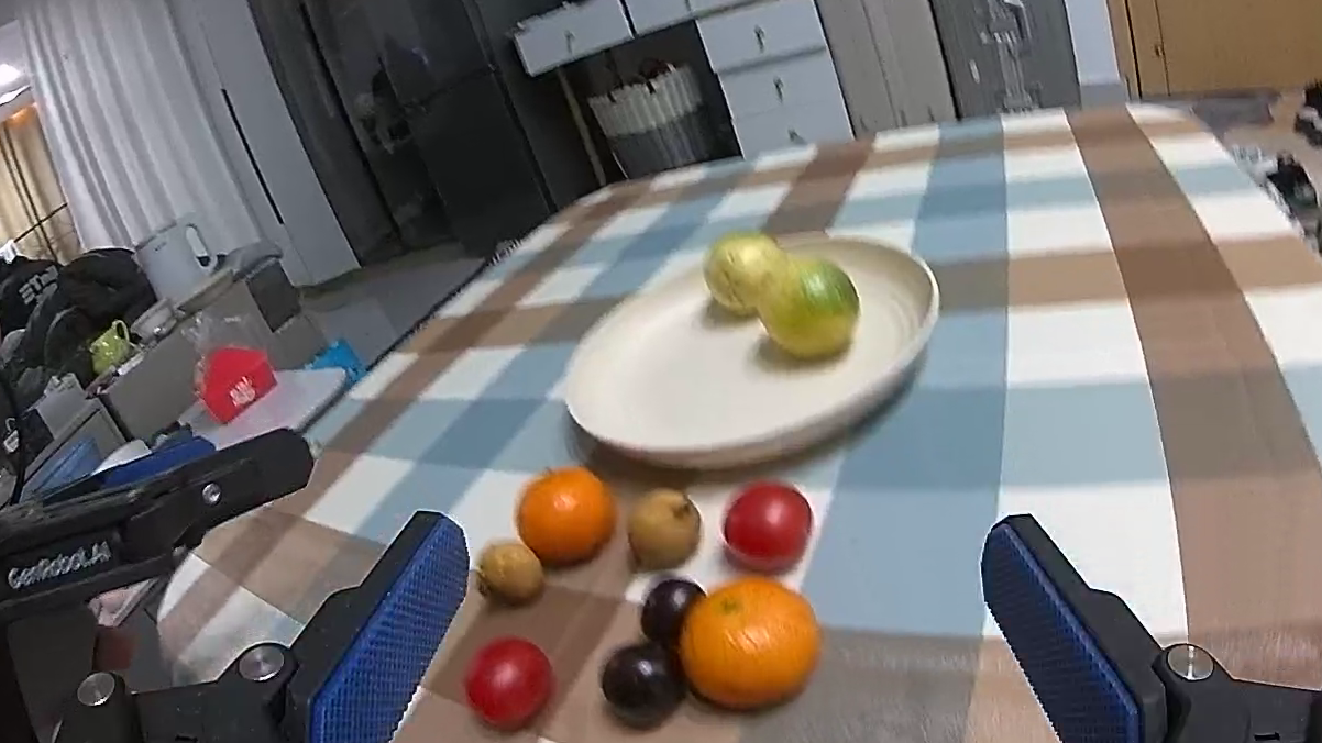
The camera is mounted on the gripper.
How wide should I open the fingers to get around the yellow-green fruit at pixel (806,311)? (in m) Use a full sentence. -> To fit around the yellow-green fruit at pixel (806,311), the fingers should spread 0.049 meters.
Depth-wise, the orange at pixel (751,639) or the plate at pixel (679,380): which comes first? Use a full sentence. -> Checking the orange at pixel (751,639) against the plate at pixel (679,380), the one with less depth is the orange.
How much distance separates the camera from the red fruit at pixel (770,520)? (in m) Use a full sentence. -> Measured from the camera, the red fruit at pixel (770,520) is 0.227 meters away.
